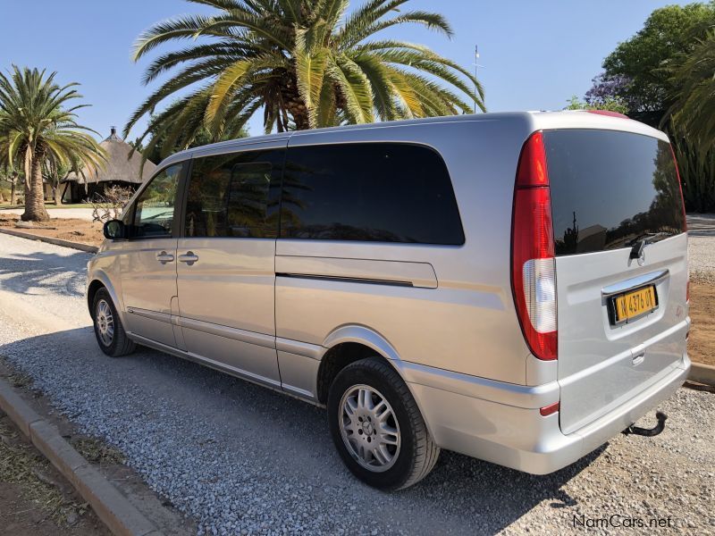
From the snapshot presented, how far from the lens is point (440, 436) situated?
2693 mm

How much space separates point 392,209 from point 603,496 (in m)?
1.95

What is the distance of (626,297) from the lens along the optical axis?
2721 mm

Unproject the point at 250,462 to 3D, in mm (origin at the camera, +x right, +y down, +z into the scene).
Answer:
(-680, 1237, 3363)

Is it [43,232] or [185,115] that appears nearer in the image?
[185,115]

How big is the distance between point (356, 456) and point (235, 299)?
1.41 metres

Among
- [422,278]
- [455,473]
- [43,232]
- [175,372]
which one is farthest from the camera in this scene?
[43,232]

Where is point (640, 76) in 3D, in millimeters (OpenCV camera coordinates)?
(18599, -12605, 34750)

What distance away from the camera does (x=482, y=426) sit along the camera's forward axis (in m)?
2.50

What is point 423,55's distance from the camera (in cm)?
1048

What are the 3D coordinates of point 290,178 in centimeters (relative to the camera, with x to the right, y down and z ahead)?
(-44, -59, 349)

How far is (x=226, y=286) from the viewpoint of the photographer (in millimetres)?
3867

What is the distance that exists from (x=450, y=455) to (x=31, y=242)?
17.8 metres

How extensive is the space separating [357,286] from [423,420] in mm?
800

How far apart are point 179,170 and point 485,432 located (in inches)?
134

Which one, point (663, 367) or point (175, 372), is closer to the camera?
point (663, 367)

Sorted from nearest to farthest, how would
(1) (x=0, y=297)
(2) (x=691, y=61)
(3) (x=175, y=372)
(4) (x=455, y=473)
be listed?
(4) (x=455, y=473)
(3) (x=175, y=372)
(1) (x=0, y=297)
(2) (x=691, y=61)

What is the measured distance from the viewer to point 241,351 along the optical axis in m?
3.83

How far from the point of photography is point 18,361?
541 cm

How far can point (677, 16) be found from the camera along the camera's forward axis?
1335 inches

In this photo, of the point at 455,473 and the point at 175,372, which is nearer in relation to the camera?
the point at 455,473

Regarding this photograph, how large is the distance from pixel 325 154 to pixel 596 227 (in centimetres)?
162

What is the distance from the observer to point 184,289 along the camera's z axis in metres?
4.29
